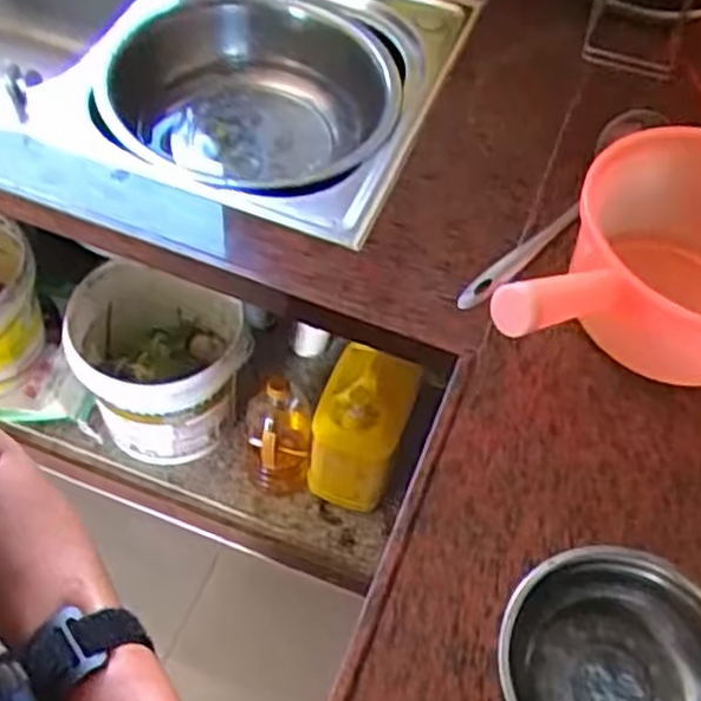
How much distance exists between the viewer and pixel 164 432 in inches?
51.69

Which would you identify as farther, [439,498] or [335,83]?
[335,83]

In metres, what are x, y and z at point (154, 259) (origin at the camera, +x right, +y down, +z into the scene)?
(-0.174, -0.081, 0.751)

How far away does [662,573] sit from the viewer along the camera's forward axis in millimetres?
560

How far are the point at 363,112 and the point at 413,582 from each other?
2.054 feet

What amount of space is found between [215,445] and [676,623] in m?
0.956

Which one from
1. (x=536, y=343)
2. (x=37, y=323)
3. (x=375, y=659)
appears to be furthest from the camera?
(x=37, y=323)

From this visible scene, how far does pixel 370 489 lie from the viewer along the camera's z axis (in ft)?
4.472

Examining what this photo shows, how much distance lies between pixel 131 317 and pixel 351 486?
1.491 feet

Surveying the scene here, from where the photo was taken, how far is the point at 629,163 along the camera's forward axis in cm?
74.4

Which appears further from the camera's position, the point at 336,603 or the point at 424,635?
the point at 336,603

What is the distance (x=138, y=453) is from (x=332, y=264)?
0.772m

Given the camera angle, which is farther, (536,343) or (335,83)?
(335,83)

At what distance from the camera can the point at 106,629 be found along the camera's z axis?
0.375 m

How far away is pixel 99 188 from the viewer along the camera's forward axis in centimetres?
75.7

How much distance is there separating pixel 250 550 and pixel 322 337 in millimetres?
391

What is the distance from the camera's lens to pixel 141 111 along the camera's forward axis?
0.928 metres

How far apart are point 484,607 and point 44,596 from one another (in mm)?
309

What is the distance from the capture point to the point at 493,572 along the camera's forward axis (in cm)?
59.1

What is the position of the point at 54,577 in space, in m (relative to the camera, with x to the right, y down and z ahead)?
(-0.138, 0.106, 0.390)

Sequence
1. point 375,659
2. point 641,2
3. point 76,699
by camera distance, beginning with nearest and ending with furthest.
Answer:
point 76,699 → point 375,659 → point 641,2

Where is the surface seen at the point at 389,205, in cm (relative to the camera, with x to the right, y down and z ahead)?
(3.7, -13.7, 79.8)

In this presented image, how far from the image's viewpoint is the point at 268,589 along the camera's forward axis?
139.2cm
